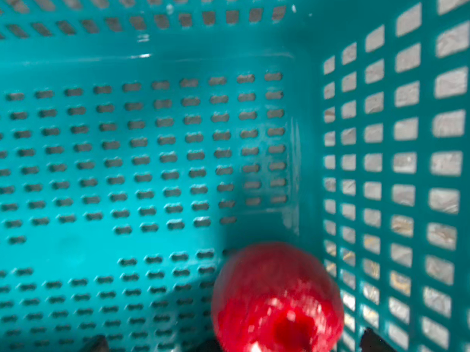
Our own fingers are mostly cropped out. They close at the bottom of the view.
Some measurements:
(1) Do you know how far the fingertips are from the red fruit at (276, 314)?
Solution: around 0.022 m
